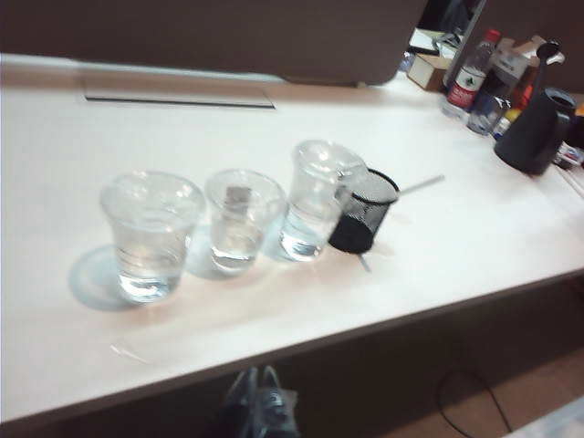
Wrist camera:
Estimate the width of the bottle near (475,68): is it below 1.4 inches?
nope

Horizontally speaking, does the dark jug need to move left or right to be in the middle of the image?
left

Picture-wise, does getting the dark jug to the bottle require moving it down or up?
up

